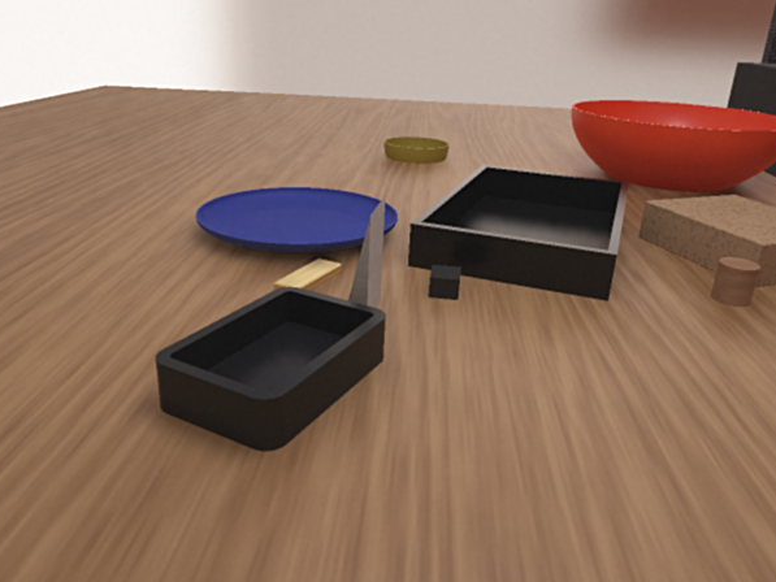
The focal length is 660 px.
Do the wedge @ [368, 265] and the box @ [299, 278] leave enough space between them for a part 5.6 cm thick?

Nope.

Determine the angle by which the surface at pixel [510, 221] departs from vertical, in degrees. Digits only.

90

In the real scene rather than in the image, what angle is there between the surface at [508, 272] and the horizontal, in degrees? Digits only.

90

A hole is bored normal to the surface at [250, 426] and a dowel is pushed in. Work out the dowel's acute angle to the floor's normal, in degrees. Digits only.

90

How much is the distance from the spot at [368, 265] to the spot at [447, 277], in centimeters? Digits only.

7.6

